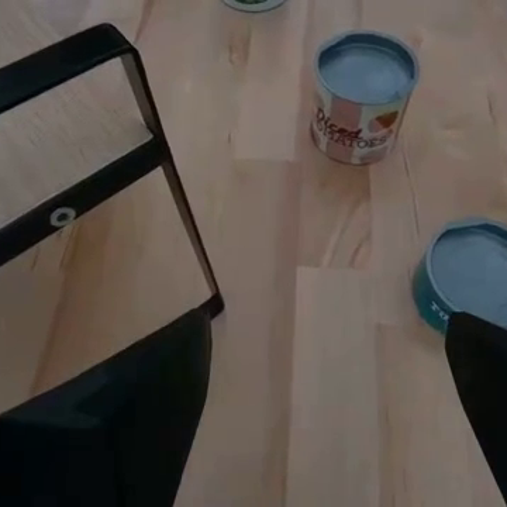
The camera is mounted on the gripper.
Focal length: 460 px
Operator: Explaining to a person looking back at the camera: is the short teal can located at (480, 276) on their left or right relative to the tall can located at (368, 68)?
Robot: left
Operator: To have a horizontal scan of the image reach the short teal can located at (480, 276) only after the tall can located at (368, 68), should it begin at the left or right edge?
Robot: left
